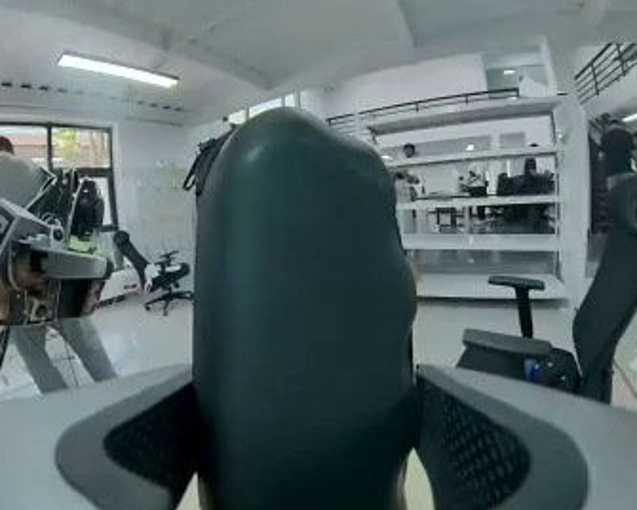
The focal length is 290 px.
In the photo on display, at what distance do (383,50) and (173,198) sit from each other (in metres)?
3.461

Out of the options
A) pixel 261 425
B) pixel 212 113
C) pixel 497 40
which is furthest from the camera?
pixel 212 113

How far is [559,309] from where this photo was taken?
2.272 metres

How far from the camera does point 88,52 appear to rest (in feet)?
6.429

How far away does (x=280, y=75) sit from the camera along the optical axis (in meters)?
3.353

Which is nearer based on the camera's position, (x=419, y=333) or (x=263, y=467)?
(x=263, y=467)

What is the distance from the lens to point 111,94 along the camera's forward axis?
298.5 centimetres

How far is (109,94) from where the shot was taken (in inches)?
117.20

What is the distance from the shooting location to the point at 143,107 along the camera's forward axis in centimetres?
364.5

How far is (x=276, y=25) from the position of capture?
87.54 inches

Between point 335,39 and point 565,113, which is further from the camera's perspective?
point 335,39

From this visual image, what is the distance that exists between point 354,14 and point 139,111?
3422 millimetres

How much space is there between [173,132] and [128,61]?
1.943 m

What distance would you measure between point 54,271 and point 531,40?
146.79 inches

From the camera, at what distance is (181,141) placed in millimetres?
4424

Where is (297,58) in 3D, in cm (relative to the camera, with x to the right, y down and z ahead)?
(-24.1, -232.4, 294.0)

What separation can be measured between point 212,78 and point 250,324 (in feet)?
13.372

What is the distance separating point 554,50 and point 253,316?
364.3 cm

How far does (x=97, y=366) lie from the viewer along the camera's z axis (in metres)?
1.359

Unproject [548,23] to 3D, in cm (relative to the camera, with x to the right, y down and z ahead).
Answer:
(235.7, -225.3, 190.3)

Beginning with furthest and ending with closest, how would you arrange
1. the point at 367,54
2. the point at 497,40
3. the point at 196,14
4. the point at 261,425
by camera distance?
the point at 367,54 → the point at 497,40 → the point at 196,14 → the point at 261,425

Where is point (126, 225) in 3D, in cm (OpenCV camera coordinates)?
(-282.0, -38.7, 373.3)

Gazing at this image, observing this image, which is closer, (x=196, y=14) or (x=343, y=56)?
(x=196, y=14)
